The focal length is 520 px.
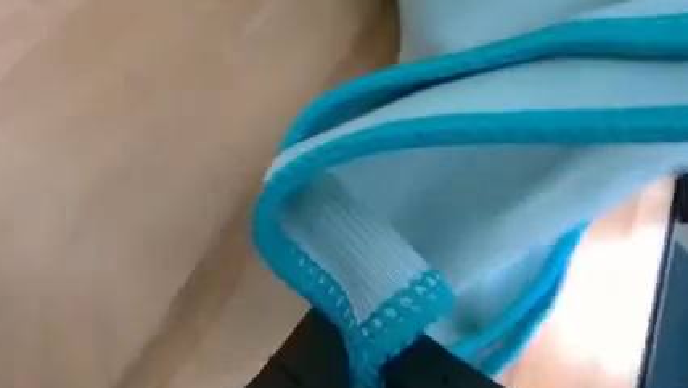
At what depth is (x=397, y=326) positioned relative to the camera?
8.1 cm

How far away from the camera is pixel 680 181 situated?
357mm

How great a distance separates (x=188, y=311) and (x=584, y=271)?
207 mm

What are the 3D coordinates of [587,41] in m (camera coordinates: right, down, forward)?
(0.039, -0.025, 0.089)

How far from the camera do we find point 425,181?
4.15 inches

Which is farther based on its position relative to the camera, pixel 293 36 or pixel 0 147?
pixel 293 36

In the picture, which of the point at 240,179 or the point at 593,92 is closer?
the point at 593,92

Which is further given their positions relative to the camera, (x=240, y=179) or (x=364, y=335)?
(x=240, y=179)

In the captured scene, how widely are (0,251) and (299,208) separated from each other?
50 millimetres

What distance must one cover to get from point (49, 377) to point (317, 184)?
2.23 inches

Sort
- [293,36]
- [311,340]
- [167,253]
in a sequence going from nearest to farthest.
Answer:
[311,340]
[167,253]
[293,36]

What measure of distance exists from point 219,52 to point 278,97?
0.059 feet

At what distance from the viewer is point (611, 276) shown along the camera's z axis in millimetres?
273

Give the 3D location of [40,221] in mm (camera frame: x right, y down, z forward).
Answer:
(-52, 5, 84)

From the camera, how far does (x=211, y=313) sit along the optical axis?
106 millimetres

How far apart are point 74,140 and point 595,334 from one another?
245mm

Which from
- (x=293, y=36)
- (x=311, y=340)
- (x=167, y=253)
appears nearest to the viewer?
(x=311, y=340)

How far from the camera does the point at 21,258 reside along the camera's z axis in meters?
0.082

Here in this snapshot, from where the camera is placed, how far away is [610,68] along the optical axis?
88 mm

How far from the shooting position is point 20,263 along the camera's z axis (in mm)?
81

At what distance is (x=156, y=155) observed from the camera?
0.102 meters

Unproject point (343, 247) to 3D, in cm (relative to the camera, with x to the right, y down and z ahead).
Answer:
(0.0, 0.9, 9.0)

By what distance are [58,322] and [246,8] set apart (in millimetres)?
80
